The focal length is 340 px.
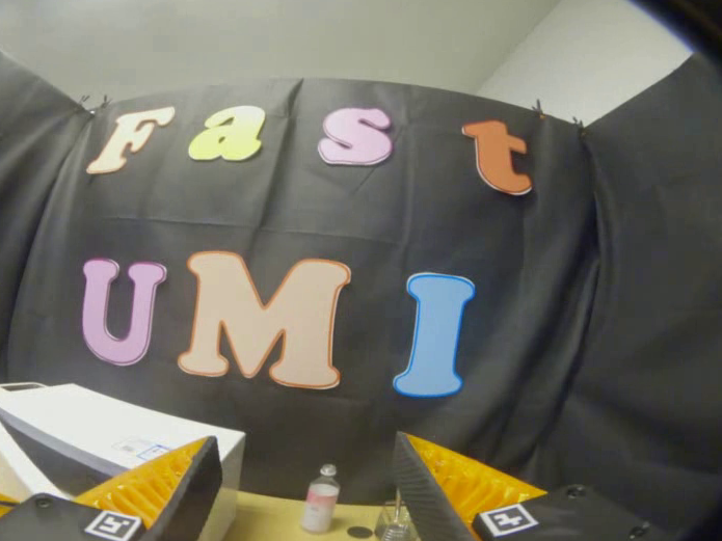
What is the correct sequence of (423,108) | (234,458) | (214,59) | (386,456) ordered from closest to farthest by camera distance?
(234,458) → (386,456) → (423,108) → (214,59)

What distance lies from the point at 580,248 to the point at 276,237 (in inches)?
29.32

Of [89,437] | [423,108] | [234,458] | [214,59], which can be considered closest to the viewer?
[89,437]

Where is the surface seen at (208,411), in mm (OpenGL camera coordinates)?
(-337, -361, -628)

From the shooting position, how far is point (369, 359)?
0.678m

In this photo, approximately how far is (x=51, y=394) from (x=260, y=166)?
769 mm

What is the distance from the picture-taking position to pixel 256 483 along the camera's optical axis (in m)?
0.604

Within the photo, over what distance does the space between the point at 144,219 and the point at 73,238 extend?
27.2 centimetres

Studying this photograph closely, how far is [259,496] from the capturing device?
584 mm

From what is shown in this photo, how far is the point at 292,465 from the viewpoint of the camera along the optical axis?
62.1cm

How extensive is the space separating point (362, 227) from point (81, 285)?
758 millimetres

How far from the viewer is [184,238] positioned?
706mm

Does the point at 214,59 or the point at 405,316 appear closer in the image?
the point at 405,316

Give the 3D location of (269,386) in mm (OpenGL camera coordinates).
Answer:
(-191, -283, -651)

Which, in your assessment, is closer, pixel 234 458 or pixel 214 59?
pixel 234 458

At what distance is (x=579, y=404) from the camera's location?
2.043 ft

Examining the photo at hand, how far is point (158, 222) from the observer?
0.711m

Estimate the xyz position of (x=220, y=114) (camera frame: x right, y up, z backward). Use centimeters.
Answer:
(-37.6, 52.4, -80.0)

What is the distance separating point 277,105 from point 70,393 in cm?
98.3

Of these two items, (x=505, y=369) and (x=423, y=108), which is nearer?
(x=505, y=369)

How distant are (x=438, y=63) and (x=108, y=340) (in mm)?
2100

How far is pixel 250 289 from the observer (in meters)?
0.688

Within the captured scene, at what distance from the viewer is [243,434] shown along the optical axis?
19.97 inches
